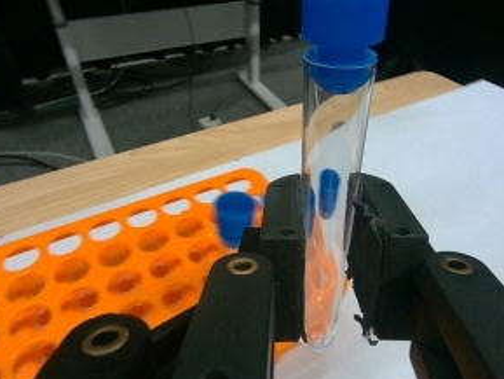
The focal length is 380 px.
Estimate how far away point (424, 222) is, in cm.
31.9
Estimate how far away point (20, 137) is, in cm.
147.7
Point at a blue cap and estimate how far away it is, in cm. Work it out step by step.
Position in the image: (232, 205)
Opposite edges: (217, 220), (252, 220)
Apparent size = 252 - 217 = 35 px
Physical size: about 1.7 cm
Depth = focal length * physical size / apparent size = 380 * 1.7 / 35 = 18.5 cm
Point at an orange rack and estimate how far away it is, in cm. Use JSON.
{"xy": [122, 261], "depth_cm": 22.0}
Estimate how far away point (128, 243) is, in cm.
22.3
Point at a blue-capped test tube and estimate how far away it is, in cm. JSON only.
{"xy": [344, 13], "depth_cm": 5.6}
